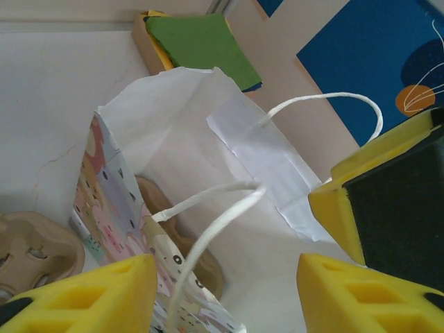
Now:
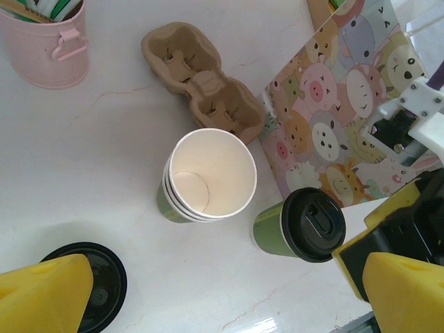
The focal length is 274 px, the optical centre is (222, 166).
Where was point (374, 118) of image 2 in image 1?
moved
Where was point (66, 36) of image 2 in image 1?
out of view
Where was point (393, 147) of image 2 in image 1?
moved
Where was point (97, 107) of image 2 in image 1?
out of view
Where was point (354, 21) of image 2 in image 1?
[104, 172]
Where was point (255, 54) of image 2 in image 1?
[72, 139]
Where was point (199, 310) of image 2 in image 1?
out of view
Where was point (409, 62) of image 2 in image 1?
[175, 261]
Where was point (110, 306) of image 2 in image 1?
out of view
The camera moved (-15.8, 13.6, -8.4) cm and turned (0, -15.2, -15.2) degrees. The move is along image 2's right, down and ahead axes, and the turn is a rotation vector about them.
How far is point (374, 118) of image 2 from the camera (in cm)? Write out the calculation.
In image 1: it moved, so can't triangulate
Depth by eye ~ 18.2 cm
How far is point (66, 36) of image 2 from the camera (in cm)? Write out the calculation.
In image 1: out of view, so can't triangulate
Depth by eye ~ 28.7 cm
